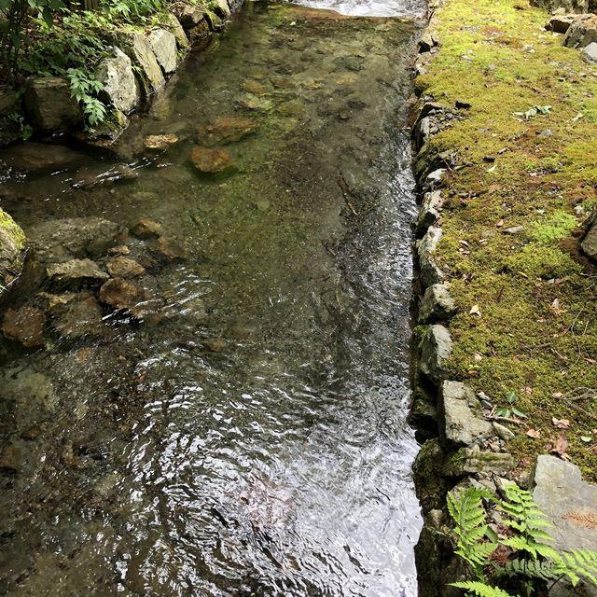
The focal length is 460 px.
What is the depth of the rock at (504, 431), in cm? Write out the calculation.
Endpoints: (492, 423), (513, 438)
Real size ≈ 21.4 cm
Size in the image = √((513 − 492)² + (438 − 423)²) = 26 px
Distance from the camera = focal length × real size / size in the image = 460 × 21.4 / 26 = 378.6 cm
